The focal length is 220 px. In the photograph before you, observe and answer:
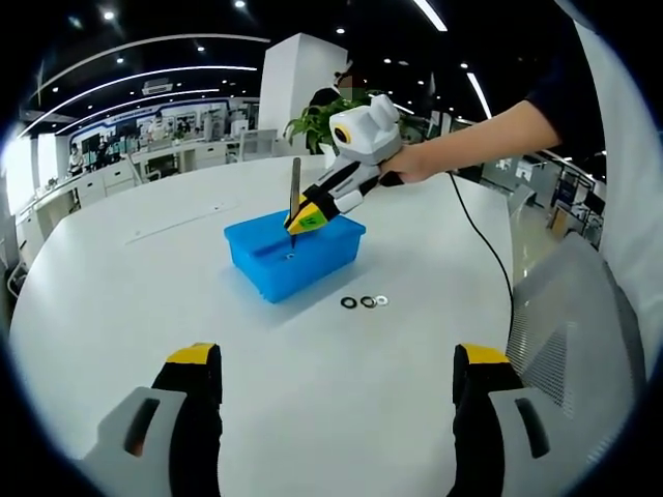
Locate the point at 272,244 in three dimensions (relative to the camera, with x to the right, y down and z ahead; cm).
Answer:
(-9.9, -0.7, 33.5)

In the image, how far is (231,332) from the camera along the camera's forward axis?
0.193m

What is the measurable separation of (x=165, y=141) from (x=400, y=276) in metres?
4.073

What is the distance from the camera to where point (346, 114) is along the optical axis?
219 mm

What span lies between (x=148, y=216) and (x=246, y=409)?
1.685 feet

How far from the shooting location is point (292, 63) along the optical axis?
229.8 centimetres

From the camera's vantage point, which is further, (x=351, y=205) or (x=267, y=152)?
(x=267, y=152)

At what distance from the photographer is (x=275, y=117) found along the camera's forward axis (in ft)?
9.570

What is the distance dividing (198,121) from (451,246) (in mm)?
6089

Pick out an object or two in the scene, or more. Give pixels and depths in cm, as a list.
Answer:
- container (295, 272): 24.1 cm

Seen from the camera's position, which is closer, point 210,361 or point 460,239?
point 210,361

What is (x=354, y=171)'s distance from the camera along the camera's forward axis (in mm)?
258

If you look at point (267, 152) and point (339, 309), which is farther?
point (267, 152)

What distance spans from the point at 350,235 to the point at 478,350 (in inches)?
8.90

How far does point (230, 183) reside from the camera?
63.8cm

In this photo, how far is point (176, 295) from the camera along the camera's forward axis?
218mm

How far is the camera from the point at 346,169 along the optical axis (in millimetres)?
280

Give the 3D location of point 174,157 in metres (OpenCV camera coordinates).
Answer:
(-2.620, -1.484, 2.608)
